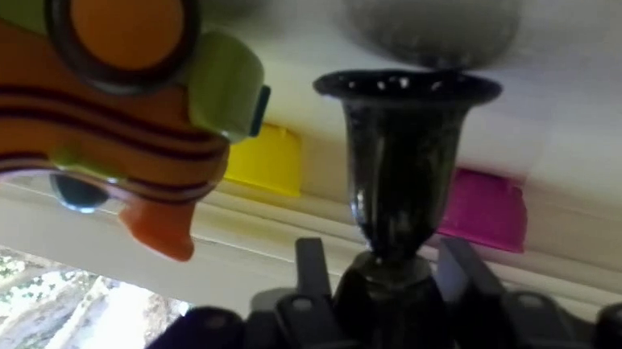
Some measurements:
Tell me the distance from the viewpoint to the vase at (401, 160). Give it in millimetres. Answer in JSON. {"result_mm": 147}
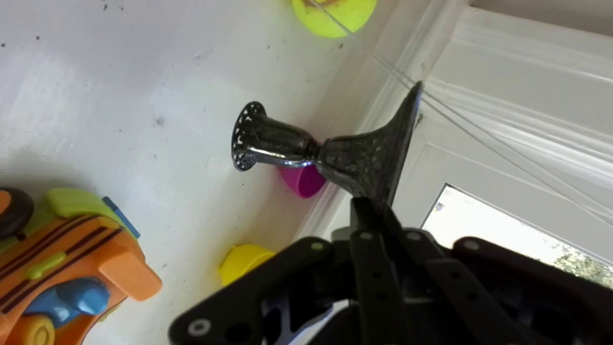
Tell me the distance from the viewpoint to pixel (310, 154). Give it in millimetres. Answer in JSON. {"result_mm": 196}
